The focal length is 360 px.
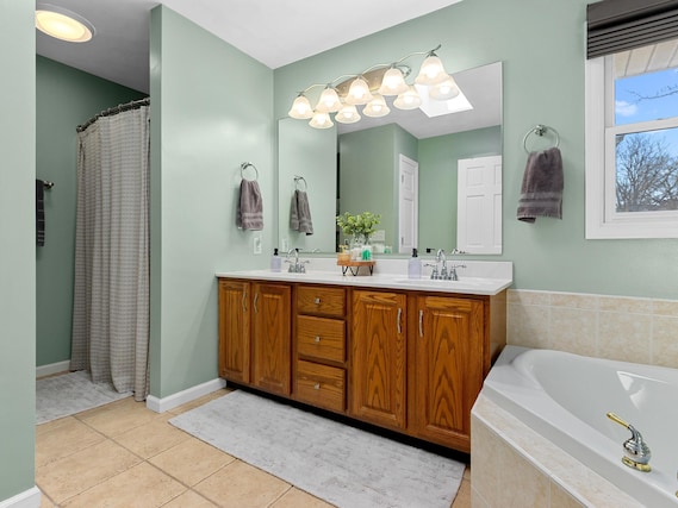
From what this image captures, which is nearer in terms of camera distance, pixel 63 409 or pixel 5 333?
pixel 5 333

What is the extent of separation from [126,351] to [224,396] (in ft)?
2.56

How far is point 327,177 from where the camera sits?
284cm

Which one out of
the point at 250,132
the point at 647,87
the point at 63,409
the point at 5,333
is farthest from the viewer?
the point at 250,132

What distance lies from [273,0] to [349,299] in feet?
6.37

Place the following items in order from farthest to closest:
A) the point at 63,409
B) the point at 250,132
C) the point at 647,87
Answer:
the point at 250,132 > the point at 63,409 > the point at 647,87

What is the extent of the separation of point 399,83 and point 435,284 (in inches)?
52.7

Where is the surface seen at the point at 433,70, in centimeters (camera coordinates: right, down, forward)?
(56, -109, 212)

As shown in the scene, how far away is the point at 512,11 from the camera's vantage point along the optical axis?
208 centimetres

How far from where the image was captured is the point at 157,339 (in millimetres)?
2333

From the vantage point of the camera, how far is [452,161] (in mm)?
2304

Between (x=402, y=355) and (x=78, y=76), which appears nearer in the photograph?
(x=402, y=355)

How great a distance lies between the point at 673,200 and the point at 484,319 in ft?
3.79

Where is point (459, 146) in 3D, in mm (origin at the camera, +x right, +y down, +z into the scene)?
(767, -682, 2268)

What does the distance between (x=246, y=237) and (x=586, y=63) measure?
8.07 feet

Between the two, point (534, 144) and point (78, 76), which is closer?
point (534, 144)

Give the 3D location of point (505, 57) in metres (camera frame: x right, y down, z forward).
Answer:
(0.99, -1.16, 2.11)

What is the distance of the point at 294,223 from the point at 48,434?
204 cm

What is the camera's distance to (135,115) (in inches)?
99.4

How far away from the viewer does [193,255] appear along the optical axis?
2.50 m

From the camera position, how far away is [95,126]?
114 inches

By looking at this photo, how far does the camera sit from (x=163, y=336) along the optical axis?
2.33 metres

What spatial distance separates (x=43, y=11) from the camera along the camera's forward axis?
2019 mm
